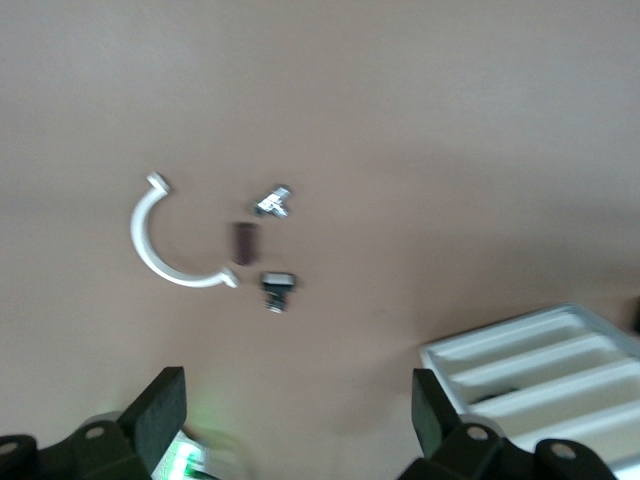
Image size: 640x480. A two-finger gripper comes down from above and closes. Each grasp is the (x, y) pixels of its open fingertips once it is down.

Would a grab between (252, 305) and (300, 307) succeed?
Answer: Yes

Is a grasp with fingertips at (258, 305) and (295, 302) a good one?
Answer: Yes

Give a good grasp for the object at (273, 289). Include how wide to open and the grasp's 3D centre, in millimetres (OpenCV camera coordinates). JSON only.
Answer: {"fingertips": [[259, 292], [292, 292]], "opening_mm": 54, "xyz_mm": [-76, 78, 628]}

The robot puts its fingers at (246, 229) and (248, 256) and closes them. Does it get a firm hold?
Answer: No

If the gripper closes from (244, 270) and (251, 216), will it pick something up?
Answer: Yes

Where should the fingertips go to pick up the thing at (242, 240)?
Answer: [[230, 242], [261, 244]]

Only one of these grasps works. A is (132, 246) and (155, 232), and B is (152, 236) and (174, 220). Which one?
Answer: A

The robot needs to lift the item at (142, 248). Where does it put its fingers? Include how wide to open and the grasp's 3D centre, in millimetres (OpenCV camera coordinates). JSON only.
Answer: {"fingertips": [[134, 259], [164, 243]], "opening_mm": 54, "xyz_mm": [-265, 12, 588]}

